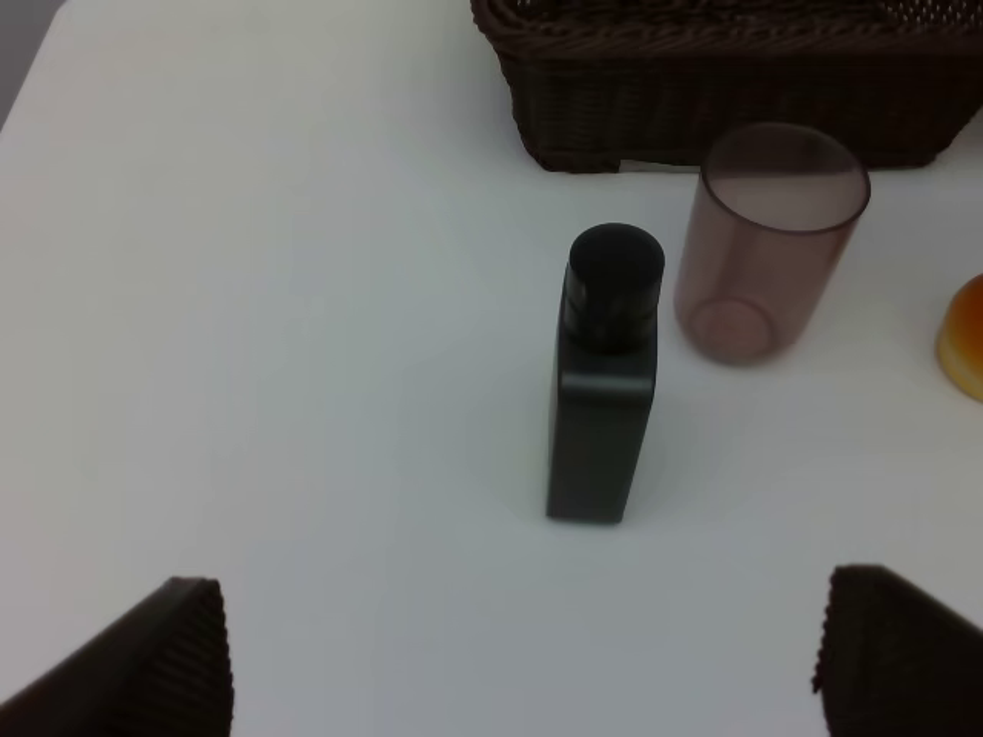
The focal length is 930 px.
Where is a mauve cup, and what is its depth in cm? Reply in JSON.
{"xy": [784, 195], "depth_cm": 40.0}
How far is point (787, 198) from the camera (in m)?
0.400
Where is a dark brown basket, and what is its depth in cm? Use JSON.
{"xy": [616, 80], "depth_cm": 44.5}
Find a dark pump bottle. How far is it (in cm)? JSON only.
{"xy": [605, 330], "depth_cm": 30.6}
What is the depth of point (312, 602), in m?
0.363
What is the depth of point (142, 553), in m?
0.374
